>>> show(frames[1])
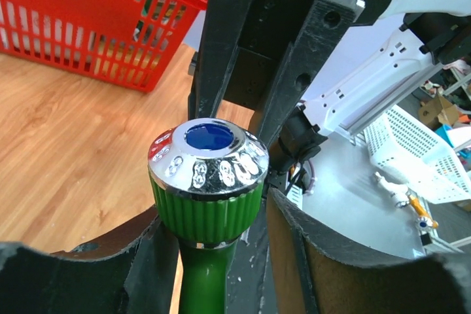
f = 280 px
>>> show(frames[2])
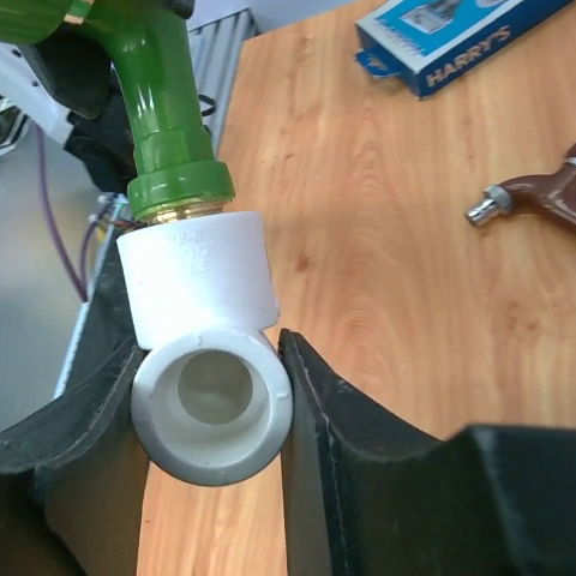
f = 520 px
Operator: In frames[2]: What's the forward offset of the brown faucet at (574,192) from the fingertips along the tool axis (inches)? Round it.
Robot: Approx. 7 inches.
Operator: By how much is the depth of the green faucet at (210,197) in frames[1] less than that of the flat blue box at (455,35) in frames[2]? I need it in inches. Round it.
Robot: 14 inches.
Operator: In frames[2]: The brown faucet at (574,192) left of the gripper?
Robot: No.
